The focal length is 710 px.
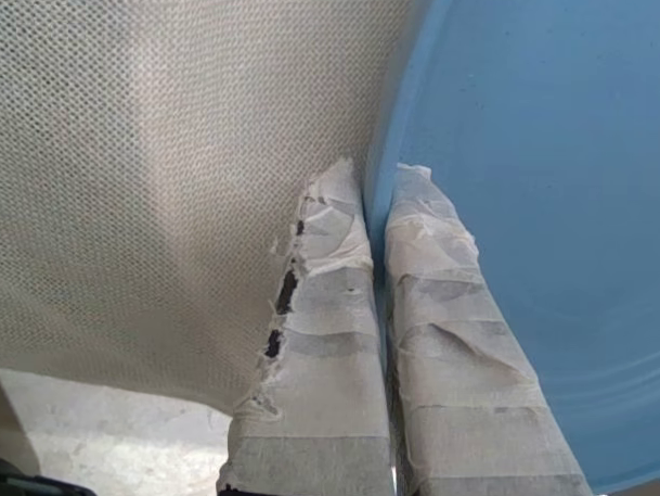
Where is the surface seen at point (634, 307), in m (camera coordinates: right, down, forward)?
(0.087, 0.017, 0.204)

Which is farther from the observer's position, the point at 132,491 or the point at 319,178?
the point at 132,491

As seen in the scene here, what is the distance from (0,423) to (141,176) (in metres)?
0.654

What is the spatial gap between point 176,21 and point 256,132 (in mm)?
23

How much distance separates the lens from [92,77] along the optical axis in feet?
0.327

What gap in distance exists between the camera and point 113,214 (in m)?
0.115

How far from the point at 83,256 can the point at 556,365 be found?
134 mm

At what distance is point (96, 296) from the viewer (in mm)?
129

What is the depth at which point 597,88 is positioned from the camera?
160mm

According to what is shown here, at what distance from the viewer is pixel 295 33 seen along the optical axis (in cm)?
11.0

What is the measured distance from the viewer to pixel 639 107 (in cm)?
16.8

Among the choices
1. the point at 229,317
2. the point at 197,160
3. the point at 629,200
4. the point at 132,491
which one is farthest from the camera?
the point at 132,491

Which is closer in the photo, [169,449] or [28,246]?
[28,246]

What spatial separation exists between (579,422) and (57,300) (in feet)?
0.487

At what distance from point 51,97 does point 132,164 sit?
16 mm

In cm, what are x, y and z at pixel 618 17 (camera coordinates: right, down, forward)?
(6.2, -5.0, 15.2)

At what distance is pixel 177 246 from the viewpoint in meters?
0.122

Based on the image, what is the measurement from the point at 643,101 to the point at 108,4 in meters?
0.127

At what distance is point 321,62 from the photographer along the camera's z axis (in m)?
0.114

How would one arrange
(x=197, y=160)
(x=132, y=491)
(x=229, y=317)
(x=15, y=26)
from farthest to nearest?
(x=132, y=491)
(x=229, y=317)
(x=197, y=160)
(x=15, y=26)

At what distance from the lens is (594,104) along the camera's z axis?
0.532ft

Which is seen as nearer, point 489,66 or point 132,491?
point 489,66

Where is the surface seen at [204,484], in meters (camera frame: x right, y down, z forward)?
(-0.151, 0.281, 0.840)
